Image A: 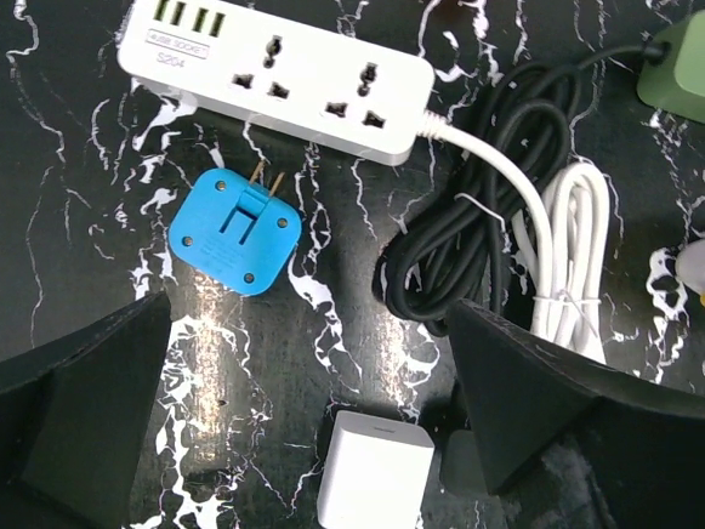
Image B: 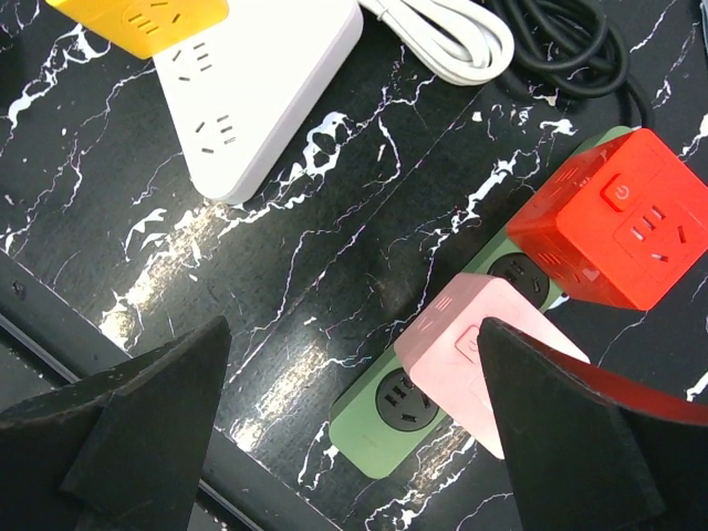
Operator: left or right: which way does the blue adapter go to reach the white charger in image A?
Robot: right
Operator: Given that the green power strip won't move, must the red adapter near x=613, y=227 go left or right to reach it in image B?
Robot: left
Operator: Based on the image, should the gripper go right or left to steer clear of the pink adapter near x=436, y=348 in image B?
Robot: left
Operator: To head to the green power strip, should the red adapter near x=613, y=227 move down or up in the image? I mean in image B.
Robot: down
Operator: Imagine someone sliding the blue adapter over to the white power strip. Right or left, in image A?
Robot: right
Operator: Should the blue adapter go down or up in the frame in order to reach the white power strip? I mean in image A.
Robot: up
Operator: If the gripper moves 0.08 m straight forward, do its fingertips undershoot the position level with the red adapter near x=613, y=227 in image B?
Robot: no
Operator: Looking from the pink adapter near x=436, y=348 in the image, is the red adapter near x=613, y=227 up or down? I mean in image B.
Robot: up
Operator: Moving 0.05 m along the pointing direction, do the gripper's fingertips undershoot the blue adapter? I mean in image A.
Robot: yes
